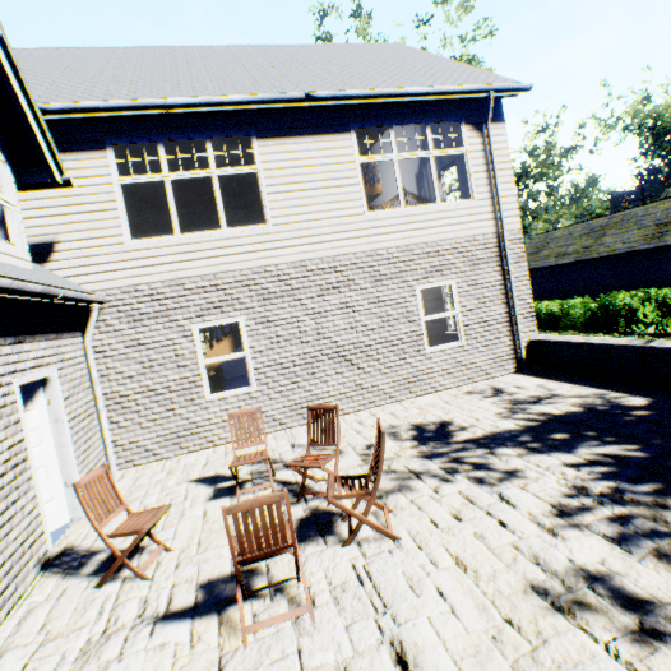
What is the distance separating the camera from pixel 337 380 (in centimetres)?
911

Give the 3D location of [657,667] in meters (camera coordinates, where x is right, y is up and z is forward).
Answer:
(1.96, -2.01, 2.56)

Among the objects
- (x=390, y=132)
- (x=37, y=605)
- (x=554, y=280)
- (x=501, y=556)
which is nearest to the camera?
(x=501, y=556)

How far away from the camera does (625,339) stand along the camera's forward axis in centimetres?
790

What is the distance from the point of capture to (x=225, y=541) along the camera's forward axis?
190 inches

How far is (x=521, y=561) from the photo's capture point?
12.0 feet

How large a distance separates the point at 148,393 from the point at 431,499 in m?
5.87

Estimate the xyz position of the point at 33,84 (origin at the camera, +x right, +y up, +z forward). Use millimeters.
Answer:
(-6328, 5276, 8369)

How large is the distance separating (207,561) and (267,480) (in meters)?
1.92

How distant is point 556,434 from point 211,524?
16.6 ft

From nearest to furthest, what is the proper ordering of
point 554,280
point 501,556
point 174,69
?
point 501,556 → point 174,69 → point 554,280

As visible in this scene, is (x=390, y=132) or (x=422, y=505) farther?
(x=390, y=132)

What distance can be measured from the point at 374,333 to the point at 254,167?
4.42 metres

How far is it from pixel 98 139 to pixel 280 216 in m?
3.71

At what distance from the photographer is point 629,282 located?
66.1ft

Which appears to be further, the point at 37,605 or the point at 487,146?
the point at 487,146

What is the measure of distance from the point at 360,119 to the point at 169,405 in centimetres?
742

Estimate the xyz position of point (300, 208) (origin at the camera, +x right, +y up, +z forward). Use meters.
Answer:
(-0.75, 2.77, 8.75)

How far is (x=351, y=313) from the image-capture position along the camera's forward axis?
359 inches

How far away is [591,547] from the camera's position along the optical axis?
3673 millimetres

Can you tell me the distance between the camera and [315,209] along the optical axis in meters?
8.84

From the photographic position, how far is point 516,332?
10.2 metres

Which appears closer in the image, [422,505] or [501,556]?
[501,556]
